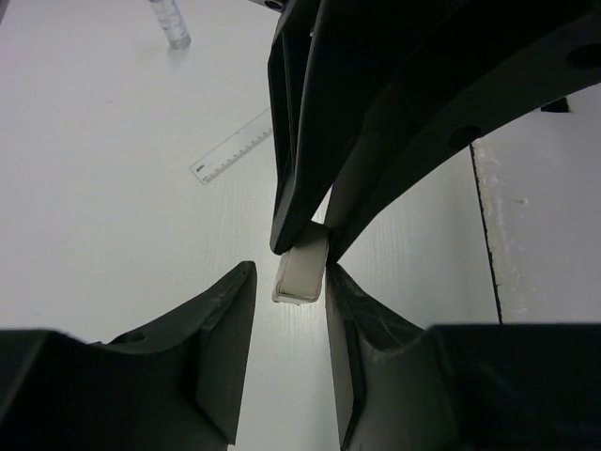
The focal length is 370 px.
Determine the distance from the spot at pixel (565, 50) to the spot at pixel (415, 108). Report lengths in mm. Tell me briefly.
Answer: distance from the spot at pixel (565, 50) to the spot at pixel (415, 108) is roughly 32 mm
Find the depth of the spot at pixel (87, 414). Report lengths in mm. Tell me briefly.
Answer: Looking through the camera, the spot at pixel (87, 414) is about 42 mm away.
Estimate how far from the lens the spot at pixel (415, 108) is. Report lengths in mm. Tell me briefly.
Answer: From the lens, the spot at pixel (415, 108) is about 92 mm away.
